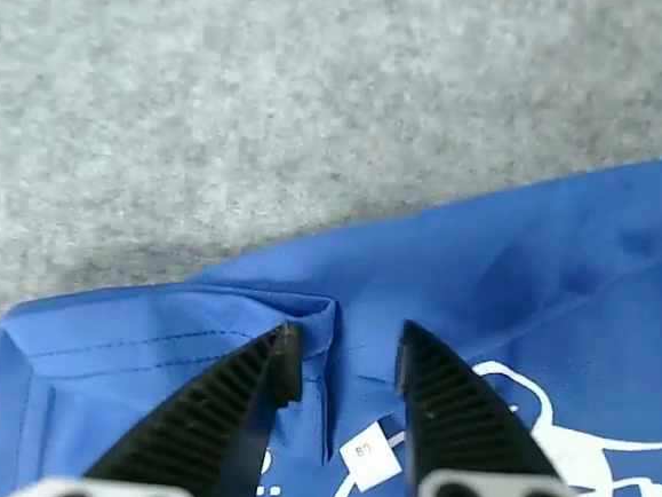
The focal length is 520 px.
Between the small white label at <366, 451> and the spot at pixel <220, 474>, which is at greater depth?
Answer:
the small white label at <366, 451>
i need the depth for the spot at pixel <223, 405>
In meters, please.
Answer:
0.097 m
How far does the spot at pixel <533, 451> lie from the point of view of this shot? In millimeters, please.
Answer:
87 mm
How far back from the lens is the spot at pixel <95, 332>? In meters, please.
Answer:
0.131 m
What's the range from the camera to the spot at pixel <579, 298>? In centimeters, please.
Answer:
13.2 cm
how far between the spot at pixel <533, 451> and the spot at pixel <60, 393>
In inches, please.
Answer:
4.6 in
